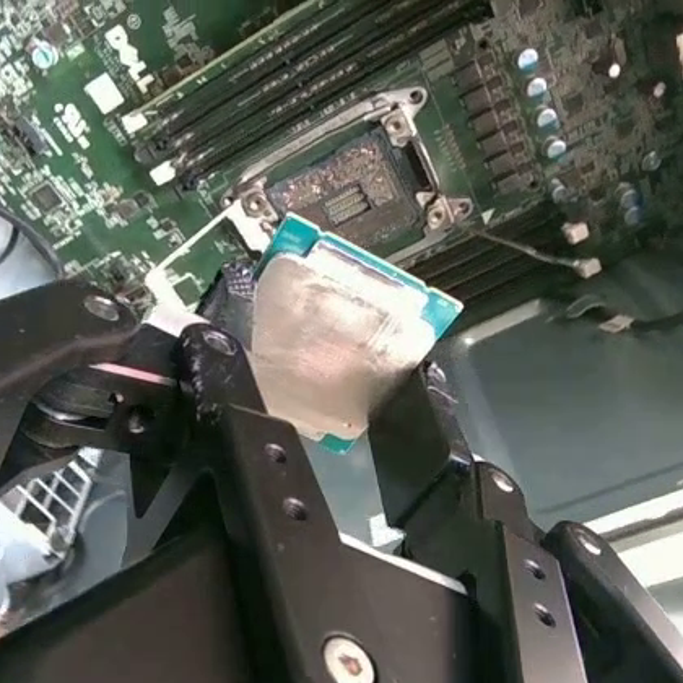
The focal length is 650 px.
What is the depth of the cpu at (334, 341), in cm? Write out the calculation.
True size ≈ 3.9 cm
Edges: (254, 296), (400, 378)
Size in pixels = √((400 − 254)² + (378 − 296)²) = 167 px
Depth = focal length × true size / size in pixels = 650 × 3.9 / 167 = 15.2 cm
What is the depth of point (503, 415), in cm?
28.7
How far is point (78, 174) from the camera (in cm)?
29.6
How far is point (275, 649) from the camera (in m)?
0.062
